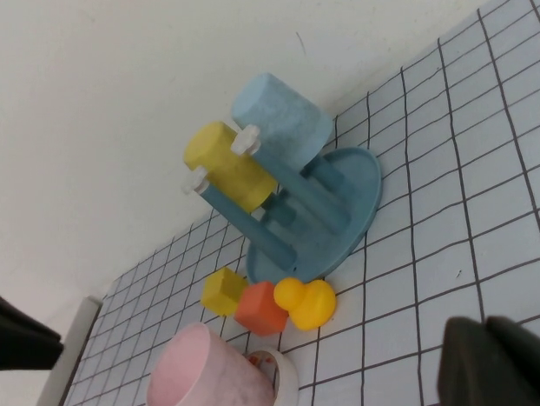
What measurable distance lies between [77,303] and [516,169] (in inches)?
33.35

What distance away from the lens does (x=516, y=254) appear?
334 mm

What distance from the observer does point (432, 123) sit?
473 millimetres

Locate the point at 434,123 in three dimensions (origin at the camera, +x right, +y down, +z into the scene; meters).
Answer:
(0.146, -0.070, 0.471)

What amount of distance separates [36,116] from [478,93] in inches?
21.27

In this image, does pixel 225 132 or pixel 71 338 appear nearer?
pixel 225 132

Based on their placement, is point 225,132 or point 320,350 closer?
point 320,350

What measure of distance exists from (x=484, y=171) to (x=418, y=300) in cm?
11.0

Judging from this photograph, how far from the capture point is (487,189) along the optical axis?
38.2 centimetres

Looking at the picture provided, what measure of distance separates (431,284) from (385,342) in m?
0.051

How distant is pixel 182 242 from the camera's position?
0.826 meters

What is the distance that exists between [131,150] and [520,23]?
0.486 meters

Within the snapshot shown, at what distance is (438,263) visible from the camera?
373mm

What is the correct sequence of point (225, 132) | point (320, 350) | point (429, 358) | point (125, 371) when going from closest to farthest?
point (429, 358), point (320, 350), point (225, 132), point (125, 371)

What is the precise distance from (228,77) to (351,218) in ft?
0.804

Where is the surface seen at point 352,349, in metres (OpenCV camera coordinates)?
(0.060, 0.108, 0.384)

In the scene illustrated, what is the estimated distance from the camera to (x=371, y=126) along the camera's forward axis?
21.39 inches

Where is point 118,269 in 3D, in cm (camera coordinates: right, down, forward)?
(-26.3, 11.5, 91.2)

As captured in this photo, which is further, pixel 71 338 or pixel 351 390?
pixel 71 338

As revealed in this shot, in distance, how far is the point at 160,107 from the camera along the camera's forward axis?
2.151 ft

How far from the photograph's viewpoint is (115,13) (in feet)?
1.873

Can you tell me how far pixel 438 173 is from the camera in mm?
429

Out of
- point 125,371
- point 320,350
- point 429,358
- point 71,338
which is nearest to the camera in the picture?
point 429,358
